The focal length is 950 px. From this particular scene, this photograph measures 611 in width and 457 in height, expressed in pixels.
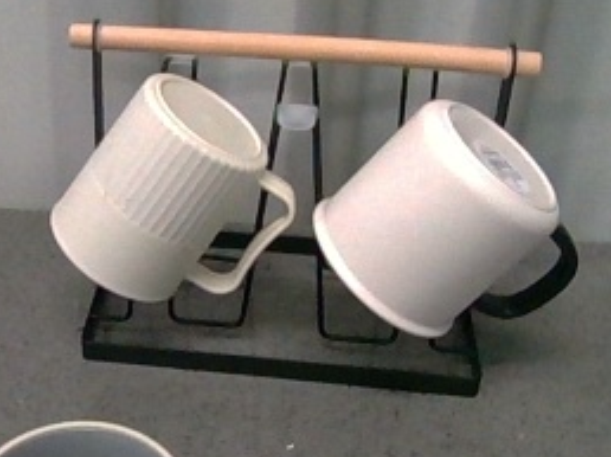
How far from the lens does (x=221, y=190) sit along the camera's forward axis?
0.468 metres

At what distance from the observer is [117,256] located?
47.7cm

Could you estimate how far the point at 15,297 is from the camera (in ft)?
1.914

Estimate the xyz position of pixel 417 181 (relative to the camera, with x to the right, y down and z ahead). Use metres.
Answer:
(0.052, -0.023, 0.459)

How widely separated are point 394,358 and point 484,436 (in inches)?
2.77

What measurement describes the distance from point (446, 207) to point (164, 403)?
0.614 feet

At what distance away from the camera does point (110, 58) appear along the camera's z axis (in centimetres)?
53.0

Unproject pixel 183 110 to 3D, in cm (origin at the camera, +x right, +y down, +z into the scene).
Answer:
(-6.2, -6.0, 47.5)

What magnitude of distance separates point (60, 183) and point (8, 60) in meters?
0.099

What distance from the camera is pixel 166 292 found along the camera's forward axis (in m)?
0.506

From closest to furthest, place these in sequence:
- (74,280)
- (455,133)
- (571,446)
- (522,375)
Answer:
(455,133), (571,446), (522,375), (74,280)

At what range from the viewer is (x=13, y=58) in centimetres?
61.6

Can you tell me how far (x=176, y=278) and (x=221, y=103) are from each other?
3.79 inches

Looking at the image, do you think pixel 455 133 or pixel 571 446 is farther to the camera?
pixel 571 446

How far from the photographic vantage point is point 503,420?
53.0cm

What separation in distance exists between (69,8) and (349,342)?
0.274 meters

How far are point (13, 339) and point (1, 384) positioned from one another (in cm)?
4.1

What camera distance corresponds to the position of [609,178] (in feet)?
2.277

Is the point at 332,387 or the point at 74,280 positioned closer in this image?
the point at 332,387

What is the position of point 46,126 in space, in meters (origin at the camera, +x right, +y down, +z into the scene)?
(-0.181, -0.071, 0.642)

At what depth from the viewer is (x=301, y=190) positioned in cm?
56.4

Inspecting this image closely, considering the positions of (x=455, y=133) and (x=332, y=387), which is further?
(x=332, y=387)

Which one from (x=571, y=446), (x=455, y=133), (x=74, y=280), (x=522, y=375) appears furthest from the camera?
(x=74, y=280)
